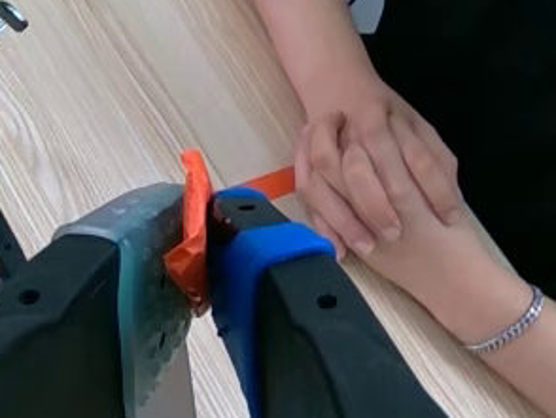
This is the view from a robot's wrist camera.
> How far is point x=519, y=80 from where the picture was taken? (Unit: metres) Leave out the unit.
0.592
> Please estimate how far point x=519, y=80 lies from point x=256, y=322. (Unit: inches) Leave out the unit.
21.1
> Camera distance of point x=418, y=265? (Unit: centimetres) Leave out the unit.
50.0
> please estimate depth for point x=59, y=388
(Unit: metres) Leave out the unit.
0.088
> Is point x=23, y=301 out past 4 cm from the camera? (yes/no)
yes
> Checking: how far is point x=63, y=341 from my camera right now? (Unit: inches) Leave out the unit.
3.4
